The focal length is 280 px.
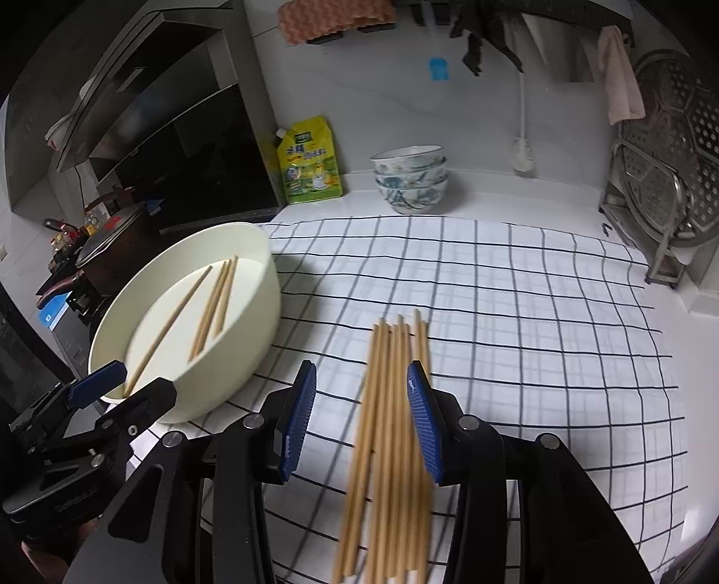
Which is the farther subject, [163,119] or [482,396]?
[163,119]

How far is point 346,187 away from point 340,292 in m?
0.314

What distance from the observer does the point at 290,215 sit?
1.702 ft

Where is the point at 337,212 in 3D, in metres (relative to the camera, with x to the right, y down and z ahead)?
(-0.043, -0.173, 0.485)

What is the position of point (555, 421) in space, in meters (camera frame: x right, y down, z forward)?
(0.162, 0.096, 0.173)

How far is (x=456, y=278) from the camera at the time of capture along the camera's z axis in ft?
1.016

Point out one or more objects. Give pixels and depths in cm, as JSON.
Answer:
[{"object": "cream round basin", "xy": [243, 342], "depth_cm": 22.4}]

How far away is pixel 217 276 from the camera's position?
366mm

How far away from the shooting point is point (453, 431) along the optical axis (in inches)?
2.87

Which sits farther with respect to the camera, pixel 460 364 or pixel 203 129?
pixel 203 129

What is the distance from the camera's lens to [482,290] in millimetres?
289

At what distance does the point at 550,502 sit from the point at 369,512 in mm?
159

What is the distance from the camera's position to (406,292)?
30.7 centimetres

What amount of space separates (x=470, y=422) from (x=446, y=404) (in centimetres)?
1.3

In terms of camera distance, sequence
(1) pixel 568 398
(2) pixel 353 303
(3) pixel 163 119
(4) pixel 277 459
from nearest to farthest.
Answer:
(4) pixel 277 459
(1) pixel 568 398
(2) pixel 353 303
(3) pixel 163 119

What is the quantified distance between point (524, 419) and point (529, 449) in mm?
154

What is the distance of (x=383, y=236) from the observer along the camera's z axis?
37.8 centimetres

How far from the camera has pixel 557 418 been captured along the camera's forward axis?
0.174 metres
